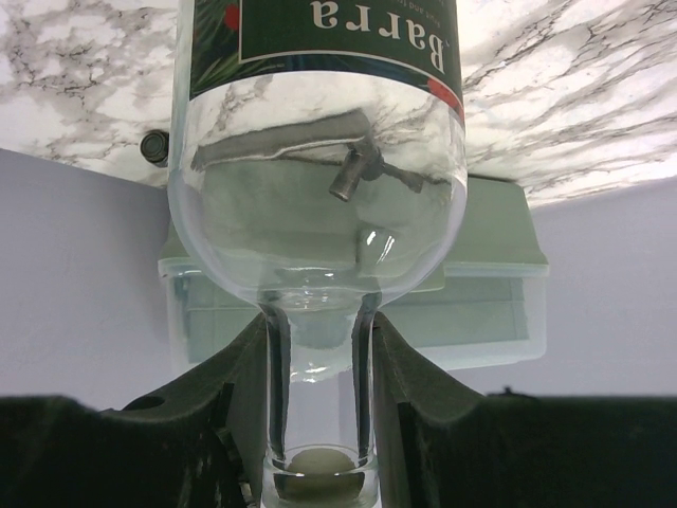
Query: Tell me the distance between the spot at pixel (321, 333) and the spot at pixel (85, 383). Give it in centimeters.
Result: I get 44.3 centimeters.
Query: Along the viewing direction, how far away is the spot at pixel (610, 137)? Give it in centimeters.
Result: Roughly 40.3 centimeters.
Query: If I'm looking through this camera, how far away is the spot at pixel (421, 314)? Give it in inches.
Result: 16.6 inches.
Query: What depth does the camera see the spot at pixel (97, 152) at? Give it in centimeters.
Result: Somewhere near 38.0 centimeters.
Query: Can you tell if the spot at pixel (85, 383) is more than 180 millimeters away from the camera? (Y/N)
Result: Y.
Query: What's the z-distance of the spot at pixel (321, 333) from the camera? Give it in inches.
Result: Depth: 4.6 inches.
